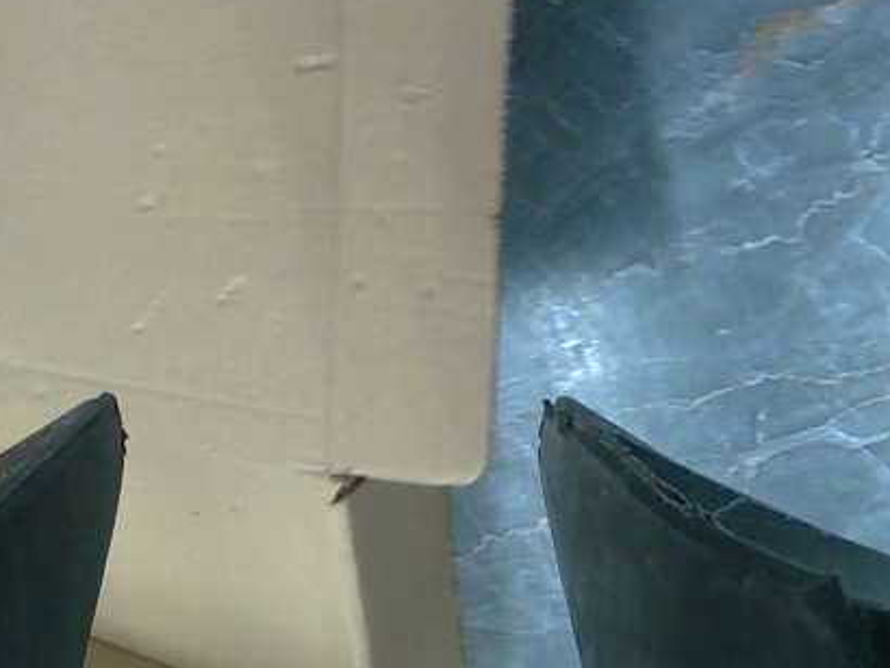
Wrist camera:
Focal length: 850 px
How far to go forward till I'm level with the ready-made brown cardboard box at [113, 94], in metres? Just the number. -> 0.139
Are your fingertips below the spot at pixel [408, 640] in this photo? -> no
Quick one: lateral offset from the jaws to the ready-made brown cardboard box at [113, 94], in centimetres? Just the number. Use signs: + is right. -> -6.7
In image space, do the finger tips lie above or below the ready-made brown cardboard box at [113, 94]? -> below
